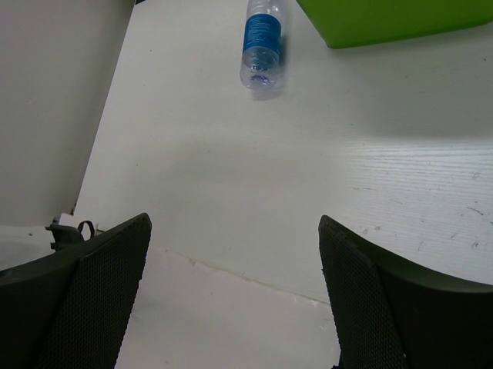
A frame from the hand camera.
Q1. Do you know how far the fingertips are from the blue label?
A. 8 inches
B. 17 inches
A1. B.

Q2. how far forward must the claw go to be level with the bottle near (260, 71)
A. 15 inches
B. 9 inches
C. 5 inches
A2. A.

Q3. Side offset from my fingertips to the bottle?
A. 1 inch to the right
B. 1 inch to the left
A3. A.

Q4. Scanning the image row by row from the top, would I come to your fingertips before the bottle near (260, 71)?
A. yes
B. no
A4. B.

